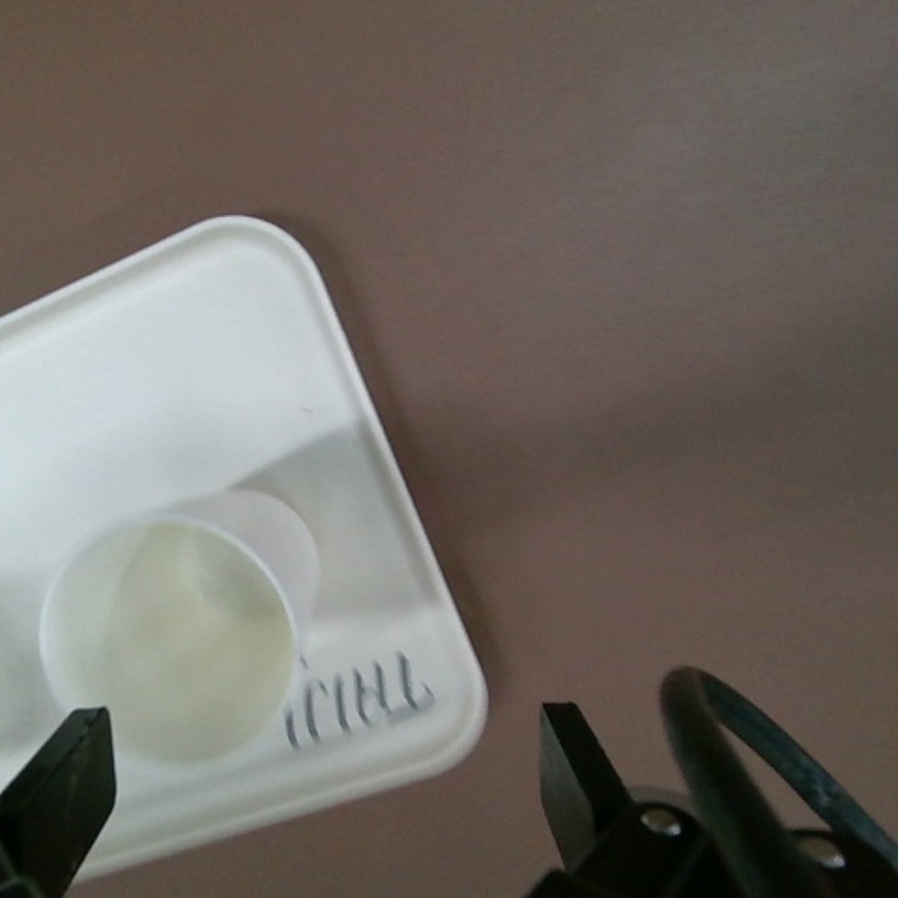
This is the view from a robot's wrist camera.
Q1. teleop check: sideways distance from claw to the tray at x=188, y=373?
A1. Looks like 5.8 cm left.

Q2. Robot self-check: advance 8 cm in gripper direction; still short of the tray?
A2. Yes.

